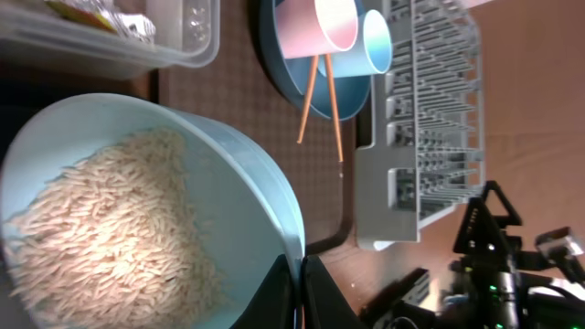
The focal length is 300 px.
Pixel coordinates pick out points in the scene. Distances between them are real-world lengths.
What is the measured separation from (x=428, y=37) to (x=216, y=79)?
1.592 ft

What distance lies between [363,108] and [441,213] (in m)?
0.41

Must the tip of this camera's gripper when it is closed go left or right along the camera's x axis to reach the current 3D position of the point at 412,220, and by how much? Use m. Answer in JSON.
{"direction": "right", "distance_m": 0.173}

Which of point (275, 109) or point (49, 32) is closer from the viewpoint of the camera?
point (49, 32)

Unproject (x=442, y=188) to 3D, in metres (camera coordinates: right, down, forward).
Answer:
(0.380, 0.060, 0.760)

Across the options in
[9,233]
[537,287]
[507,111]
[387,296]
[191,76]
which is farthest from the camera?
[507,111]

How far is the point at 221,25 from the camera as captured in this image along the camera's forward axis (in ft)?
0.98

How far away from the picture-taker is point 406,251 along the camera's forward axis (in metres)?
0.64

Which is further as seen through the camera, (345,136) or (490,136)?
(490,136)

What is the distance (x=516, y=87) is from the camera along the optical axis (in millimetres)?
853

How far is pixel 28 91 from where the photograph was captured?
0.19 meters

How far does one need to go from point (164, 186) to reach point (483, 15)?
3.632ft

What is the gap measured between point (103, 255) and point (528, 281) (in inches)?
20.15

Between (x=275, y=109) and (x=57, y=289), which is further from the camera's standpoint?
(x=275, y=109)

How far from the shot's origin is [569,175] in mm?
781

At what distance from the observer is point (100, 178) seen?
0.13 metres

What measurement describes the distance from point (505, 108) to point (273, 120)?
839 mm

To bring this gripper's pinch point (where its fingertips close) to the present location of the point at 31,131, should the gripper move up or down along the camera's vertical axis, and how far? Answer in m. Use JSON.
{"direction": "up", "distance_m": 0.046}

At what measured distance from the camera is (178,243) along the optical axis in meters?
0.14

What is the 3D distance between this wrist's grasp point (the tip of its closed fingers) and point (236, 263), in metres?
0.05

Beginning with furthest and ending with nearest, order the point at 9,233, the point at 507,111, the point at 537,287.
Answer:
the point at 507,111 > the point at 537,287 > the point at 9,233

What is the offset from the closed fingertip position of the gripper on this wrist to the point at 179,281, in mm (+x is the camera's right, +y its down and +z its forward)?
(-55, 23, 47)

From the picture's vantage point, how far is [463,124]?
29.50 inches

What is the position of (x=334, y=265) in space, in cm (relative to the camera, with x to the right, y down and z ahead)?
(5.9, 15.0, 44.5)

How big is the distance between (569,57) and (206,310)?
3.471ft

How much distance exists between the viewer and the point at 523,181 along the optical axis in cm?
84.6

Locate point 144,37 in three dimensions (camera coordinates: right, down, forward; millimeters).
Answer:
(-99, -84, 194)
